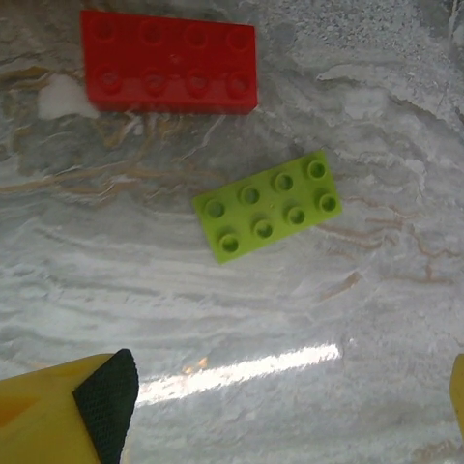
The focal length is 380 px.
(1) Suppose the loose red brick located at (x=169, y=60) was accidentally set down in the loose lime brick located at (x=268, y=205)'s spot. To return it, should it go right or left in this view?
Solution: left
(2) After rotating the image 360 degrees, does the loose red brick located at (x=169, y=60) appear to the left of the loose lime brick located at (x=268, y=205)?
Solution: yes
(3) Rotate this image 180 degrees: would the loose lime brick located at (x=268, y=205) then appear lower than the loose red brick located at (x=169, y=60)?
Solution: no
